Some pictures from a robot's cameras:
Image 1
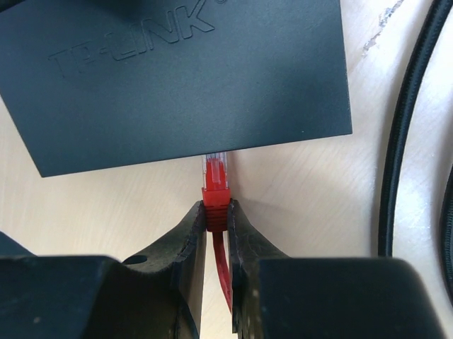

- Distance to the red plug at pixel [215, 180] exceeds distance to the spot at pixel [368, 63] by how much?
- Around 2.4 centimetres, I think.
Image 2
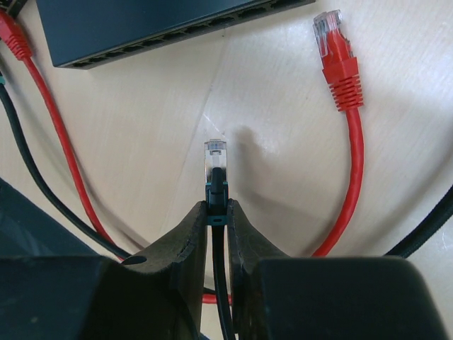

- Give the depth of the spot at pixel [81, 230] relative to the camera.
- Depth: 23.6 centimetres.
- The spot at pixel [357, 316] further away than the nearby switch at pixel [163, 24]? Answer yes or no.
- No
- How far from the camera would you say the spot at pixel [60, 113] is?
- 21.2 centimetres, roughly.
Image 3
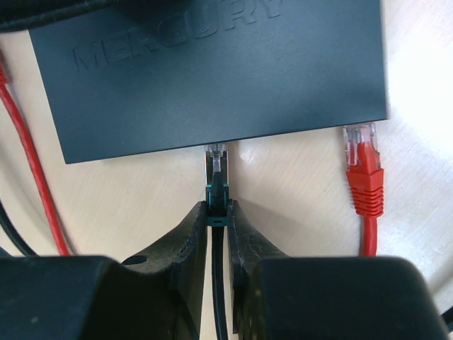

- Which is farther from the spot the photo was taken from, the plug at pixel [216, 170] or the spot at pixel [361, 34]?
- The plug at pixel [216, 170] sits farther back.
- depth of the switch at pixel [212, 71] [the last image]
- 11.6 centimetres.
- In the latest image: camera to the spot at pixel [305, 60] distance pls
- 10.6 centimetres or so.
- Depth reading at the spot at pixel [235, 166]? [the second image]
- Approximately 16.7 centimetres.
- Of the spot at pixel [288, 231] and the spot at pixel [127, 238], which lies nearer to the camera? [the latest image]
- The nearer one is the spot at pixel [288, 231].
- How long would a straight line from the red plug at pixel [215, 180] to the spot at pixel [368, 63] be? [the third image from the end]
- Around 8.0 centimetres, point to point.
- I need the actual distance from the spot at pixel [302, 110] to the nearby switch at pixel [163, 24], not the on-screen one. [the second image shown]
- 8.2 centimetres
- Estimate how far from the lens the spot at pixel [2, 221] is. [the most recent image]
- It's roughly 20.0 centimetres from the lens.
